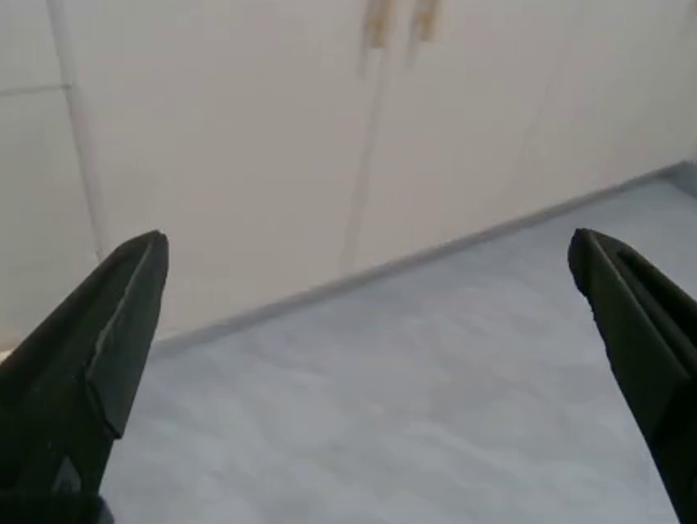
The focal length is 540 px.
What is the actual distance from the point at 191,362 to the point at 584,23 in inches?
37.30

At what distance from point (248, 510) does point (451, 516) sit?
0.333 m

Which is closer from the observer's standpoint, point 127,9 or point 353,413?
point 127,9

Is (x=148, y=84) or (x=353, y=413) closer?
(x=148, y=84)

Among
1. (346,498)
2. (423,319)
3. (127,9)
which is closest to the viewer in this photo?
(127,9)

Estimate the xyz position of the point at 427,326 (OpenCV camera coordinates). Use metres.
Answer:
(0.167, 0.135, 1.144)

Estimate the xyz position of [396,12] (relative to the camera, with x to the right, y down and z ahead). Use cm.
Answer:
(6.6, -34.6, 73.8)

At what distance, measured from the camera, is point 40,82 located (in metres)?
0.530

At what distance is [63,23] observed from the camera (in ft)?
1.668

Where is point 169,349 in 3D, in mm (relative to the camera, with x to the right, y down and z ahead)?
(-325, 158, 967)

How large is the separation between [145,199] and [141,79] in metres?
0.165

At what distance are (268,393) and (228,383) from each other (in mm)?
73

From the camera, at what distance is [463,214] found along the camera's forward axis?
121.8cm

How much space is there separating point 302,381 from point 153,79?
1.960 ft

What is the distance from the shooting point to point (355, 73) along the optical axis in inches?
30.68

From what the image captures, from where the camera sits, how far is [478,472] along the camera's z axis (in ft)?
3.134

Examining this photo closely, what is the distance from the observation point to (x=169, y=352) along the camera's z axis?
964 mm

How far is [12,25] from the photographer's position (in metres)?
0.483

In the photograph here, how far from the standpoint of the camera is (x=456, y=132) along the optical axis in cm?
99.5

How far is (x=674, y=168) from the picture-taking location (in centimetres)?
175.2

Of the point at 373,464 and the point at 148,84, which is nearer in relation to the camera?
the point at 148,84

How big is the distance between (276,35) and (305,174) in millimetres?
241

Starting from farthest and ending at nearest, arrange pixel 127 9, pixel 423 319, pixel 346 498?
pixel 423 319, pixel 346 498, pixel 127 9
